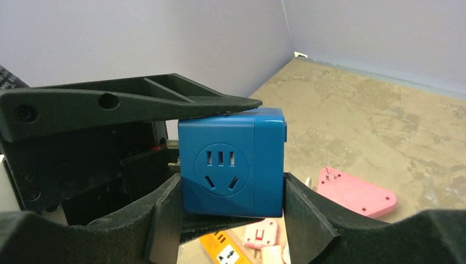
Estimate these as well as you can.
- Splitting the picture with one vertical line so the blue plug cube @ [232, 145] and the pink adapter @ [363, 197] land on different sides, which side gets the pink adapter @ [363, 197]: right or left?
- Right
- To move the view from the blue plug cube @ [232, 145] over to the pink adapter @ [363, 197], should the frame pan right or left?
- Right
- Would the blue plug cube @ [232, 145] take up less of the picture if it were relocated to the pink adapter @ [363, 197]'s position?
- Yes
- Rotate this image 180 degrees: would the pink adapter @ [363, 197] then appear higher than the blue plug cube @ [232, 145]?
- Yes
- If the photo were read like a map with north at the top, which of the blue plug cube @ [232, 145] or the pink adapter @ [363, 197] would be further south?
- The pink adapter
